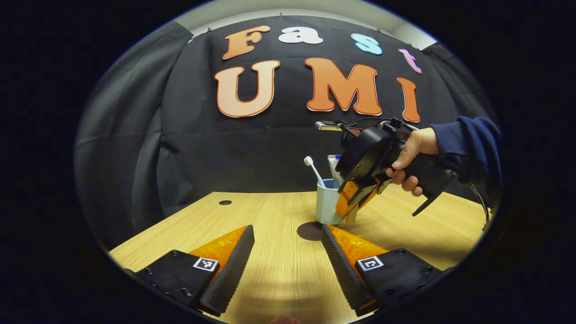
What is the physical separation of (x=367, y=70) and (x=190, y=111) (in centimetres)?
92.6

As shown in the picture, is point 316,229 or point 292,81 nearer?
point 316,229

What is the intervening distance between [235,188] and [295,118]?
481 mm

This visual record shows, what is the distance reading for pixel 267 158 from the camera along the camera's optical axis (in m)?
0.644

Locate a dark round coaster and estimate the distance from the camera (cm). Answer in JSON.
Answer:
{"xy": [309, 231], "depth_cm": 35.7}

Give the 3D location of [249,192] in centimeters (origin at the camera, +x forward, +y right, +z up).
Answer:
(69.3, -19.0, -15.7)

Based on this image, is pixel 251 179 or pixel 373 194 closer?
pixel 373 194

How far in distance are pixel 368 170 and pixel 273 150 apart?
488 millimetres

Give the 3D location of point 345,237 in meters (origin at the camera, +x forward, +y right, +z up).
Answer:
(0.110, 0.054, -0.077)

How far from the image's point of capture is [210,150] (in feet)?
2.060

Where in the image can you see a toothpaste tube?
(334, 164)

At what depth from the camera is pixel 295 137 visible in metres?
0.621

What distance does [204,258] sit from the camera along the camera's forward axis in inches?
2.62

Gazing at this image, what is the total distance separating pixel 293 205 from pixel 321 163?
0.839 ft

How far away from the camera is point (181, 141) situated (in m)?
0.546

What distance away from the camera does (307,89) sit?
55.8 centimetres

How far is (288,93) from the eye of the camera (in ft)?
1.854

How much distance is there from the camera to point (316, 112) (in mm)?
588

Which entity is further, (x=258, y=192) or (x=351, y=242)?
(x=258, y=192)

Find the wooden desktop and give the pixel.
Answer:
(270, 279)

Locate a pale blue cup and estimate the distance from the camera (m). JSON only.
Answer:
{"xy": [326, 202], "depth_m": 0.298}

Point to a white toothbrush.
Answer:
(313, 170)
